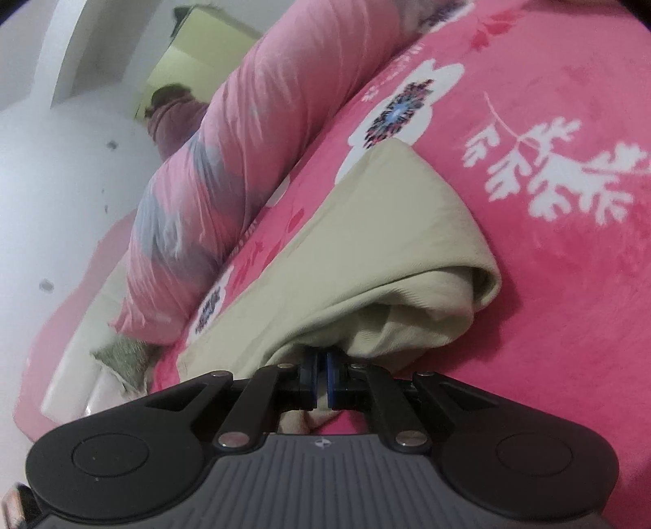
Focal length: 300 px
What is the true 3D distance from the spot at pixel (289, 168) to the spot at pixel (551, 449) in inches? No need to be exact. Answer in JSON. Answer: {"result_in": 28}
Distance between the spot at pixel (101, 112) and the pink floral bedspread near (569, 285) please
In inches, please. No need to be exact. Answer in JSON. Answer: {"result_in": 109}
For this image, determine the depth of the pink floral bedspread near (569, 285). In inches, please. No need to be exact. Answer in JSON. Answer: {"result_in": 3}
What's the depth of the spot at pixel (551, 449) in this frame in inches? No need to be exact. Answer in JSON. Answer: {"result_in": 2}
